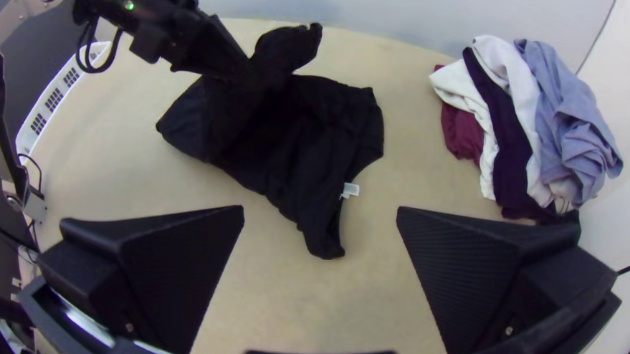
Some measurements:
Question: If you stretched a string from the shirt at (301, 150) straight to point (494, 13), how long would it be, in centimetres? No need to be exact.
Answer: approx 59 cm

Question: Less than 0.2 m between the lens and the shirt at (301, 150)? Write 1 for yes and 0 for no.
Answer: 0

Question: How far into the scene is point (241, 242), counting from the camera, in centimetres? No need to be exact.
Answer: Approximately 29 cm.

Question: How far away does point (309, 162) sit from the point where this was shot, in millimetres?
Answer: It's roughly 315 mm from the lens.

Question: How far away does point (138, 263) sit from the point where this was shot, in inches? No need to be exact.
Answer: Roughly 2 in from the viewpoint.

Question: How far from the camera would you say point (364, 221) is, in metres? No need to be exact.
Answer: Maybe 0.30 m.

